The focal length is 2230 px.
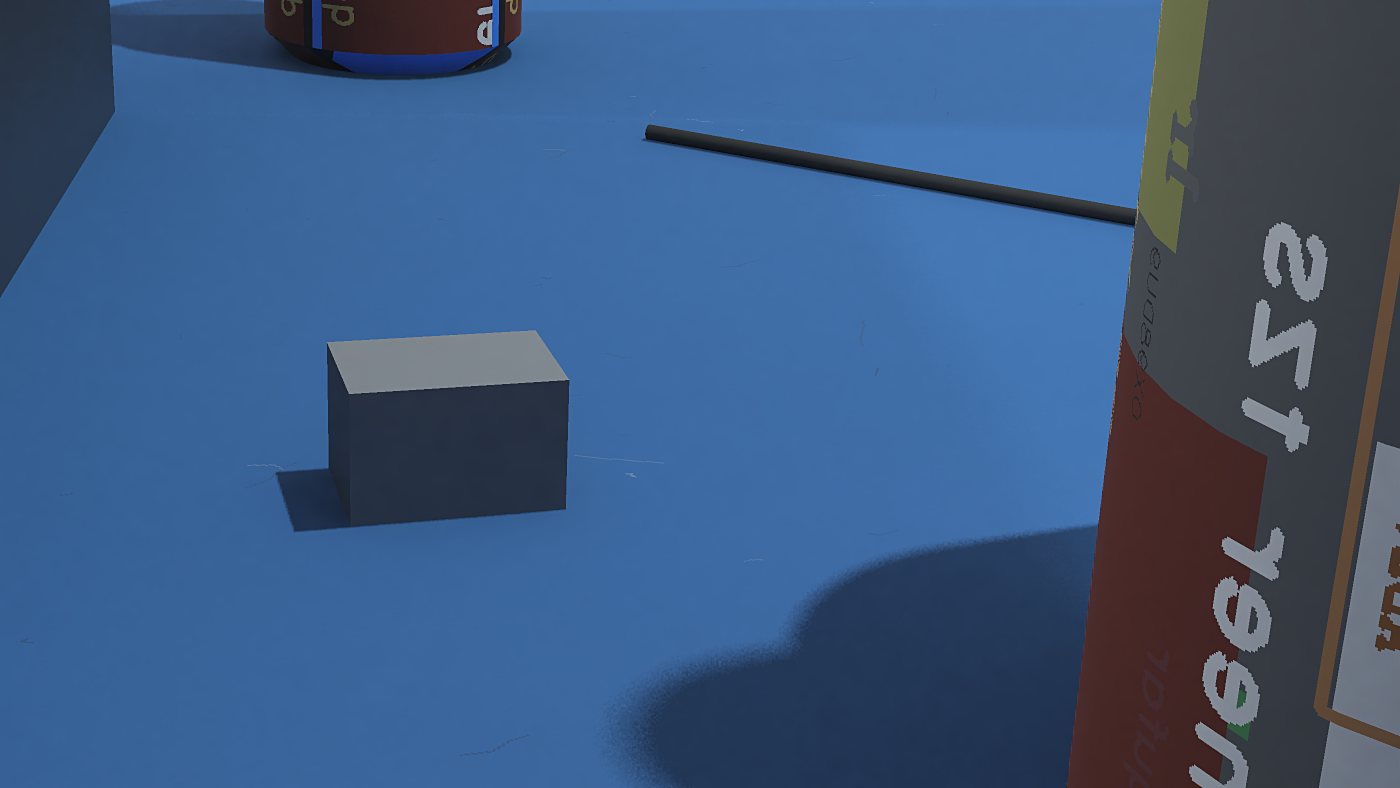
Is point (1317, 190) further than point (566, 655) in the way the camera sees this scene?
No

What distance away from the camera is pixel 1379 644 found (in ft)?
0.526

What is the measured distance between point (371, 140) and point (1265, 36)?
320 millimetres

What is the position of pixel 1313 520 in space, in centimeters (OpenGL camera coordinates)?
(4.5, -0.9, -16.2)

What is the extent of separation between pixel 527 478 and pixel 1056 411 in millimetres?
88

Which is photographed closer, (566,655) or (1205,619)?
(1205,619)

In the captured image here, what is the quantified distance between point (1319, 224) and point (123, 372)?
217mm

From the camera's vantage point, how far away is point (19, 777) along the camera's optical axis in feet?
0.738

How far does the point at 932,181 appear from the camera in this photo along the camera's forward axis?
443 mm

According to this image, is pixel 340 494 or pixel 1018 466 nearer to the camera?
pixel 340 494

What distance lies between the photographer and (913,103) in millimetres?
512

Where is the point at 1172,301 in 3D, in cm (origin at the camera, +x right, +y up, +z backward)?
(3.7, 0.7, -17.5)

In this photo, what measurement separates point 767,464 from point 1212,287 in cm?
14.5

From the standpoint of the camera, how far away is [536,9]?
0.591 m

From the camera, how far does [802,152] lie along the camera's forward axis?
0.455 meters

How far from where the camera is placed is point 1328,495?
161mm

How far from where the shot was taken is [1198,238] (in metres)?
0.170
